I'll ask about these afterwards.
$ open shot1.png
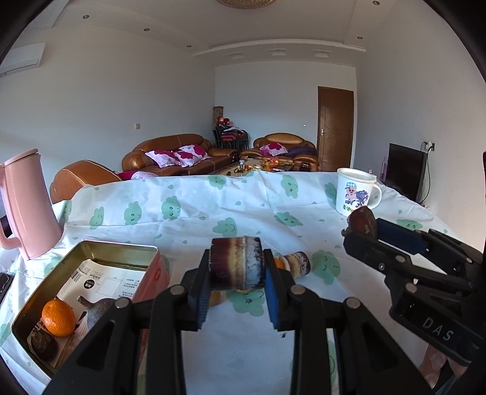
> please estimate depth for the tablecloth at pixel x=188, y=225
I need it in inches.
13.6 inches
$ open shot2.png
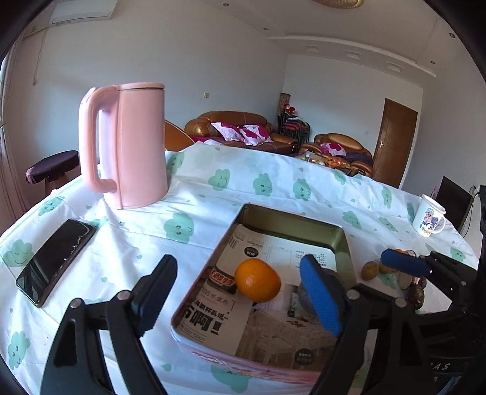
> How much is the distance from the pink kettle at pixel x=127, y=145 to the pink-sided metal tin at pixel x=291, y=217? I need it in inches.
10.7 inches
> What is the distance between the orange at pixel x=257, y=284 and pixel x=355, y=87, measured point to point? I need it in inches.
189.0 inches
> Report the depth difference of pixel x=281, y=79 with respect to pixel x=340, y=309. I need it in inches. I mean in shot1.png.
137.6 inches
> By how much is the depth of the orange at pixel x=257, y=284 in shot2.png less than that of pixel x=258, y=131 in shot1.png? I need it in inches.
160.7 inches
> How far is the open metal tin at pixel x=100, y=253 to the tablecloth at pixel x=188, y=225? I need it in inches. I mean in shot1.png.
6.8 inches
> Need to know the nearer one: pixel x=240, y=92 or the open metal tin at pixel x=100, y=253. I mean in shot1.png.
the open metal tin at pixel x=100, y=253
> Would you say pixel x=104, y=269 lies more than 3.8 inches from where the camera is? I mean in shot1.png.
yes
